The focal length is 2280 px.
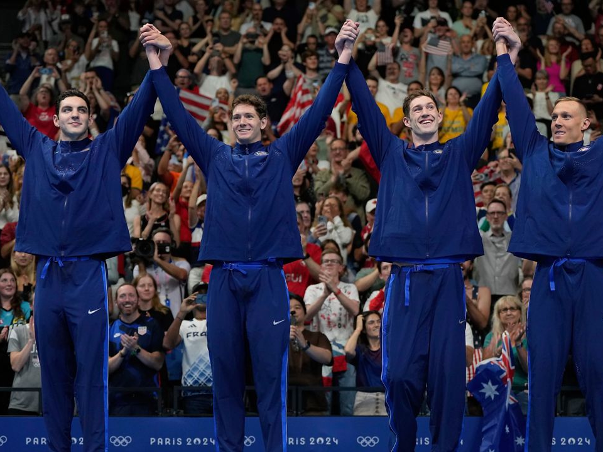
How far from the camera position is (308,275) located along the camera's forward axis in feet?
68.1

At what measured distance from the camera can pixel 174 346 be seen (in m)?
18.4

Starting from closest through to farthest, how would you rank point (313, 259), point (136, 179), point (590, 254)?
point (590, 254), point (313, 259), point (136, 179)

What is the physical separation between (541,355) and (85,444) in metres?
2.67

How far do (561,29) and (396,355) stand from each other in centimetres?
1703

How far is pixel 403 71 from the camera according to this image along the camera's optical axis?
2818 cm

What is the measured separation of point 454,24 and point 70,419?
1746 centimetres

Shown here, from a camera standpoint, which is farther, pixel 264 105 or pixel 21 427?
pixel 21 427

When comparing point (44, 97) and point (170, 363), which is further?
point (44, 97)

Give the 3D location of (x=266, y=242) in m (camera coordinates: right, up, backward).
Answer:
(-0.21, -0.09, -13.38)

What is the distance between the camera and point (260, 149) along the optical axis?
13.8 m

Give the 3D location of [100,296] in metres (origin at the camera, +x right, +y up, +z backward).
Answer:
(-1.18, -0.41, -13.36)

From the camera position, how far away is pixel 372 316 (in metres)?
18.2

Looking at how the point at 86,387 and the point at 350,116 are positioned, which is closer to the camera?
the point at 86,387

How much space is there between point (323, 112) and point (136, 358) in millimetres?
4576

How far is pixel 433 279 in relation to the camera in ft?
43.5

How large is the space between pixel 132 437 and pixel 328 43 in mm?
11418

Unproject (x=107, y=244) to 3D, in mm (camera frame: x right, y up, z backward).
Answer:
(-1144, -109, -13447)

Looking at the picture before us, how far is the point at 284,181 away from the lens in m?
13.7

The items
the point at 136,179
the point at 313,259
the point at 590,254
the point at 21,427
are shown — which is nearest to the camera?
the point at 590,254

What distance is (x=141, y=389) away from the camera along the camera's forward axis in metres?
17.0

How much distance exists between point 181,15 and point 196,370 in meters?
13.8

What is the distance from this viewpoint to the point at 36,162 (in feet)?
45.6
